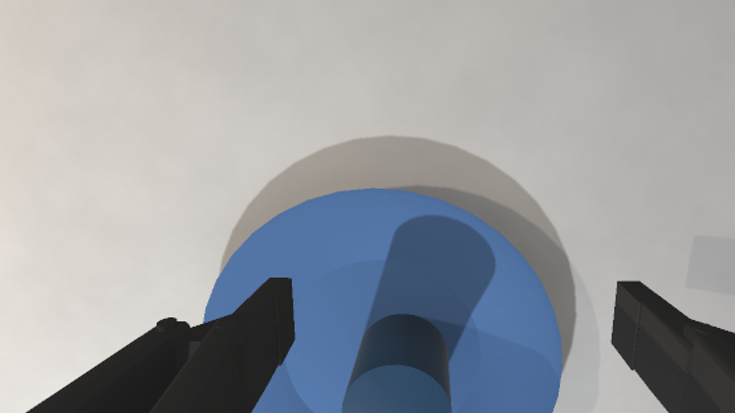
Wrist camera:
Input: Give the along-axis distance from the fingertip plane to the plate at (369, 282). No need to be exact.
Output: 11 centimeters from the fingertips.
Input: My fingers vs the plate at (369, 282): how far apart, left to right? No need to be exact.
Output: Roughly 4 centimeters to the left.
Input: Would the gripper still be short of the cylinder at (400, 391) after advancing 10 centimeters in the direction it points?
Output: No.
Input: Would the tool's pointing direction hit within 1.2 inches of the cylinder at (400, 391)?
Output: No.
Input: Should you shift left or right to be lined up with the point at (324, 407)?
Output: left
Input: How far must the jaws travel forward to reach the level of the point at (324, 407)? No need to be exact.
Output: 11 centimeters more.
